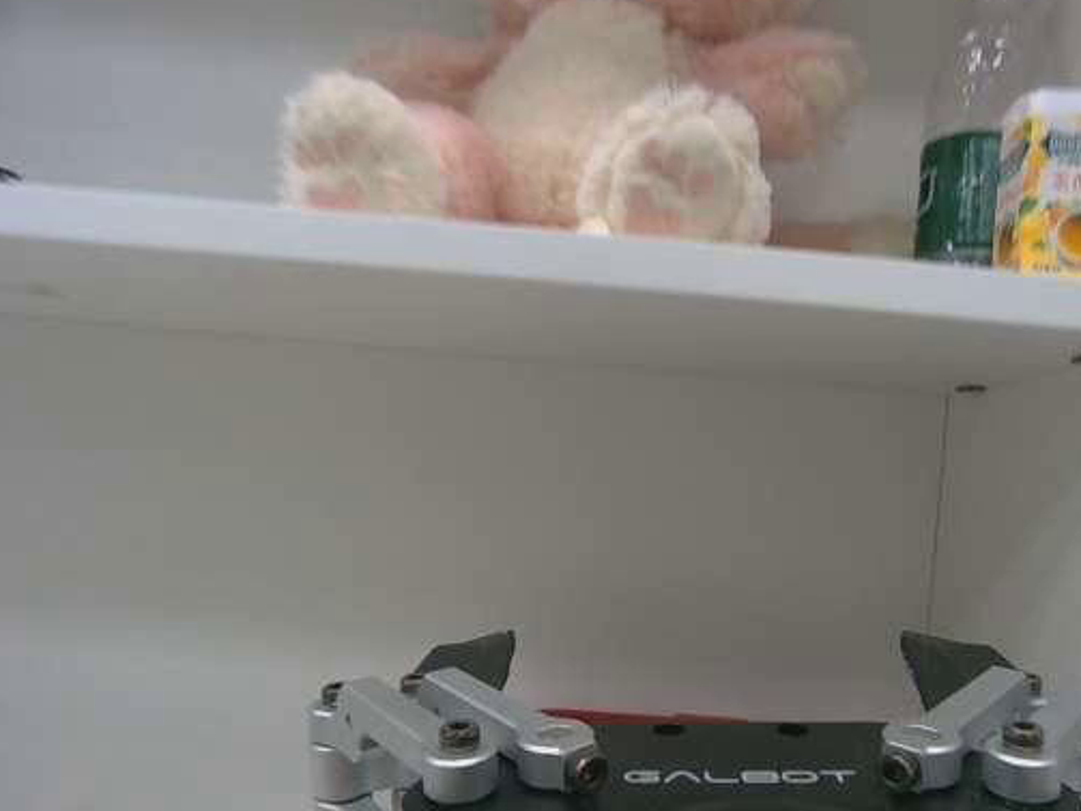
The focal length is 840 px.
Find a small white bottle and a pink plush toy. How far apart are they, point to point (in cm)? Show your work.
Small white bottle: pixel (983, 78), depth ~ 38.1 cm
Pink plush toy: pixel (667, 18), depth ~ 41.3 cm
Difference across the image ~ 15.1 cm
Depth difference = 41.3 - 38.1 = 3.2 cm
Distance = sqrt(difference across the image**2 + depth difference**2) = sqrt(15.1**2 + 3.2**2) = 15.4 cm
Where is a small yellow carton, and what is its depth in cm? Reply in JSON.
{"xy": [1069, 153], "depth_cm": 31.5}
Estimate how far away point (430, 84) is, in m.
0.414
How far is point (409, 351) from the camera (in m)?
0.517
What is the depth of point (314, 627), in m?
0.517
